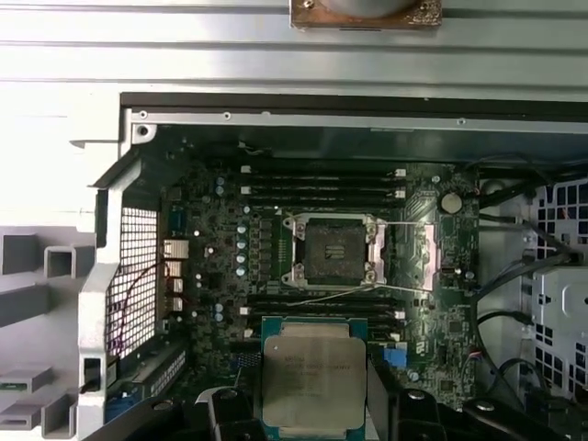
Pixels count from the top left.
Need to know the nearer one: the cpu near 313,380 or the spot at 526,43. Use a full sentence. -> Measured from the camera, the closer of the cpu near 313,380 and the spot at 526,43 is the cpu near 313,380.
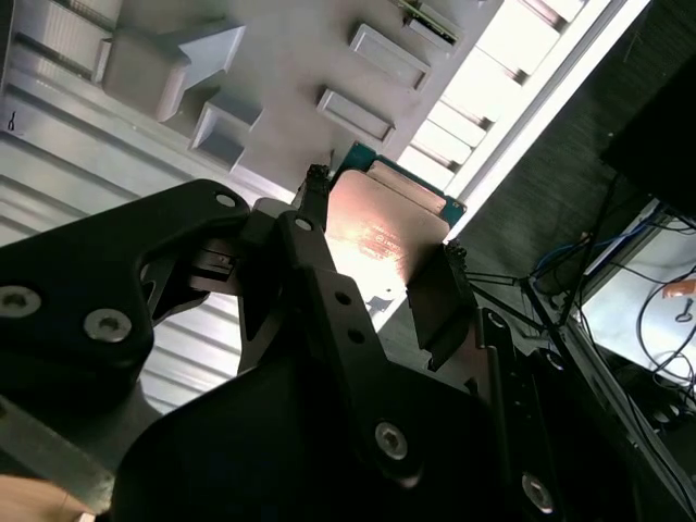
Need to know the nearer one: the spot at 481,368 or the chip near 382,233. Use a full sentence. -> Measured from the camera, the closer of the spot at 481,368 and the chip near 382,233 is the spot at 481,368.
